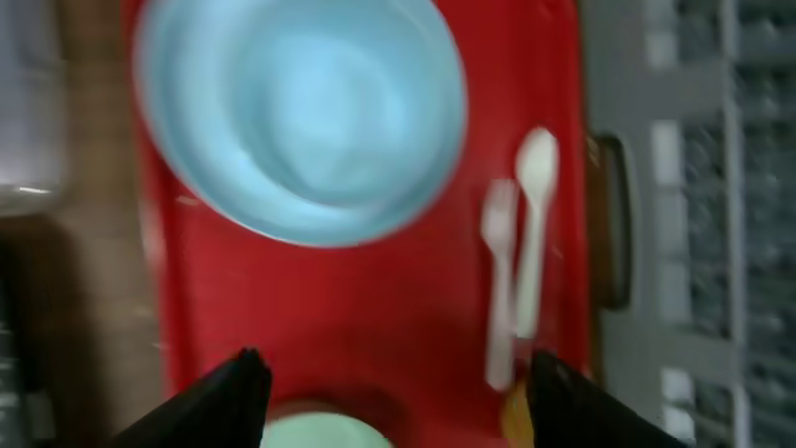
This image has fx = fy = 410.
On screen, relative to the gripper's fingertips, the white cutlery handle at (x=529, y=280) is higher.
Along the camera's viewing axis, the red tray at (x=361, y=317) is 27.0 cm out.
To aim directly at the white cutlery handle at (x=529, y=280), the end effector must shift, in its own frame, down.
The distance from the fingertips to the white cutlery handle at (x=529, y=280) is 23.6 cm.
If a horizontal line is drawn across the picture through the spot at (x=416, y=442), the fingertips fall above it.
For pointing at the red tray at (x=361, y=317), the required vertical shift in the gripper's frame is down.
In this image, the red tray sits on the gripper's left.
